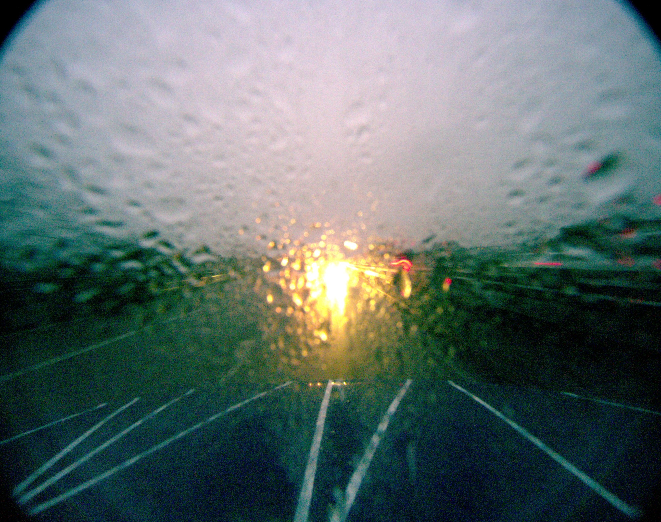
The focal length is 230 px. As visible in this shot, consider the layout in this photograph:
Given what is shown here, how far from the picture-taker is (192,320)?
7251 millimetres

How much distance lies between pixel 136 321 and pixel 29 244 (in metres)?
16.0

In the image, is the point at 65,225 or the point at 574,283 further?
the point at 65,225

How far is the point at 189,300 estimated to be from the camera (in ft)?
37.4

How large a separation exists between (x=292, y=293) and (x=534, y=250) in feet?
156

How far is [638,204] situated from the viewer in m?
27.6

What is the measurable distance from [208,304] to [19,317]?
4924 millimetres

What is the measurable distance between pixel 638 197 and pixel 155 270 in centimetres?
5261

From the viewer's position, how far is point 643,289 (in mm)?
3152

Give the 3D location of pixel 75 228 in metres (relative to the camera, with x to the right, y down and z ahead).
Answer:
(-20.07, -2.76, 18.16)

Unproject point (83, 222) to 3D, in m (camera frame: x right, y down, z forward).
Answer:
(-17.68, -2.91, 16.49)

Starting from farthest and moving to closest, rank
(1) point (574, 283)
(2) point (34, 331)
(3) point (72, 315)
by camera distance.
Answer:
1. (3) point (72, 315)
2. (2) point (34, 331)
3. (1) point (574, 283)

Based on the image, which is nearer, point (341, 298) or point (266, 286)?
point (341, 298)

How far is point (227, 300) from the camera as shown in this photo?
36.1 ft

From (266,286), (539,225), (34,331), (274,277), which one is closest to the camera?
(34,331)

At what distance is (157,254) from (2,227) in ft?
26.3

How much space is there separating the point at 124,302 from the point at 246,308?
5.57 metres

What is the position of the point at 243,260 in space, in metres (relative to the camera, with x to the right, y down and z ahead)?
(-20.23, -0.74, 53.36)

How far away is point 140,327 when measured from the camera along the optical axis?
661 cm

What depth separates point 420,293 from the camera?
727 cm

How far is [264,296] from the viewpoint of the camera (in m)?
11.8

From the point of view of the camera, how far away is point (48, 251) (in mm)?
15794

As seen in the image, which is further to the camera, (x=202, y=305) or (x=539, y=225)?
(x=539, y=225)
